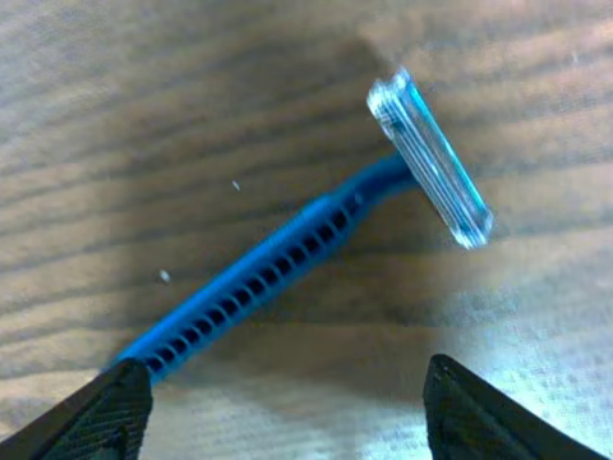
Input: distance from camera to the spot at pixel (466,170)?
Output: 10.7 cm
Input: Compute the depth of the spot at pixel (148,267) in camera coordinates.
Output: 11.8 cm
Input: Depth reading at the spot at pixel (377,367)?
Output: 11.1 cm
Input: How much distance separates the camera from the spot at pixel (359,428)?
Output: 11.3 cm
